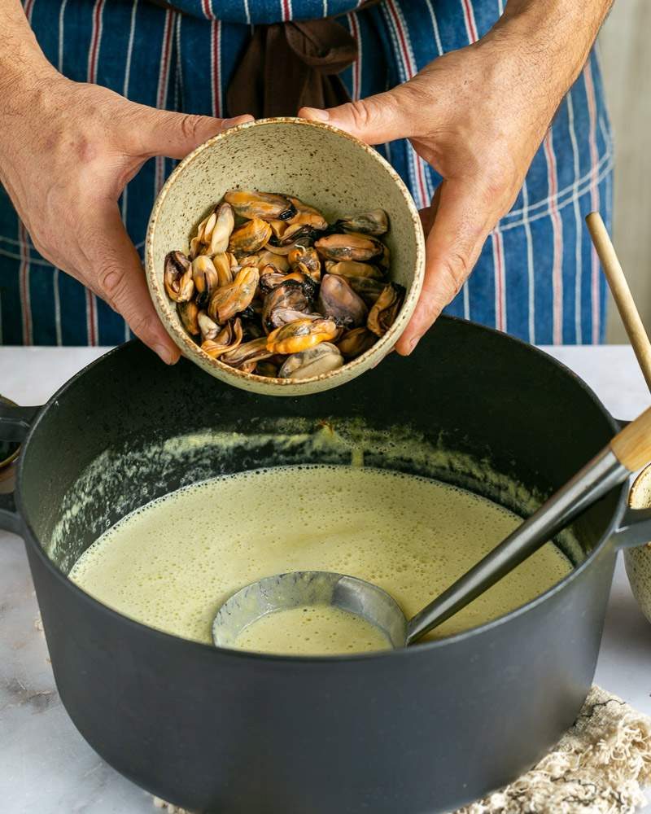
Query: Find the depth of the pot rim near (351, 657). Report lengths in cm. Answer in JSON.
Result: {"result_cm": 70.7}
Query: At what distance from the camera does the speckled ceramic bowl near (296, 175) appear (cm)? Answer in JSON.
Result: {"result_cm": 90.0}
Query: camera to pixel (405, 505) distance pls
Report lengths in cm. Answer in JSON.
Result: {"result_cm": 103.2}
Query: What's the depth of pixel (561, 561) in this frame (cm)? Answer in JSON.
Result: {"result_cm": 97.2}
Query: From the speckled ceramic bowl near (296, 175), how far is the pot rim near (351, 657) (cm)? Answer in JSON.
Result: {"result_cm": 30.5}
Query: From the camera's point of view, is pixel (102, 404) more than 170 centimeters away? Answer in JSON.
Result: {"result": false}
Query: Please tell me the depth of pixel (539, 566) as seen from the camera. Report lengths in cm. Answer in JSON.
Result: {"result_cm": 96.8}
